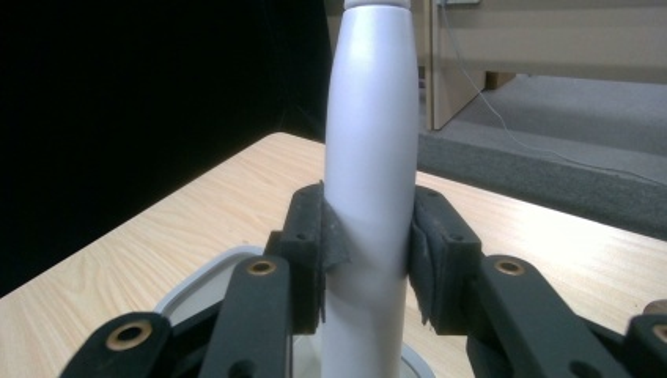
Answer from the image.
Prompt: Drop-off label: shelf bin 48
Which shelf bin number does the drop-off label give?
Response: Bin 48

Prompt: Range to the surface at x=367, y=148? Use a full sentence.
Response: In this image, the depth of the surface at x=367, y=148 is roughly 3.4 in.

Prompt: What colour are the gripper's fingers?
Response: Black or dark grey

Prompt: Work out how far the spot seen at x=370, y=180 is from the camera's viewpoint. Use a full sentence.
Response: From the lens, the spot seen at x=370, y=180 is about 3.5 in away.

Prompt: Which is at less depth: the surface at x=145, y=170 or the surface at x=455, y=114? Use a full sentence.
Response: Measured from the camera, the closer of the surface at x=145, y=170 and the surface at x=455, y=114 is the surface at x=145, y=170.

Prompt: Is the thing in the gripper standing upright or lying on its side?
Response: It is standing upright.

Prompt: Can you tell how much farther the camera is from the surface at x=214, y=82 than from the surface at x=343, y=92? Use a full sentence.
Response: Taking the surface at x=343, y=92 as the reference, the surface at x=214, y=82 is farther away by 22.2 in.

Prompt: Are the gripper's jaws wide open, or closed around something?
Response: The jaws are closed around a smooth, pale cylindrical object.

